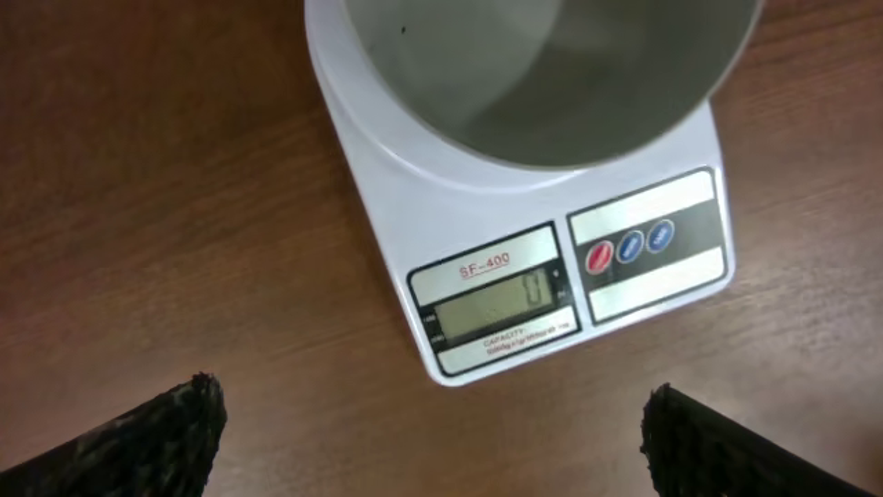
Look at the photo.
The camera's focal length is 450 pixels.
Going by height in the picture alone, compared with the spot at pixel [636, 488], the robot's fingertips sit higher.
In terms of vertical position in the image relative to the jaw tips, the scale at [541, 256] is further up.
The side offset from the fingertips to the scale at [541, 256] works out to 4.4 cm to the right.
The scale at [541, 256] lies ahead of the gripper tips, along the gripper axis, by 10.5 cm.
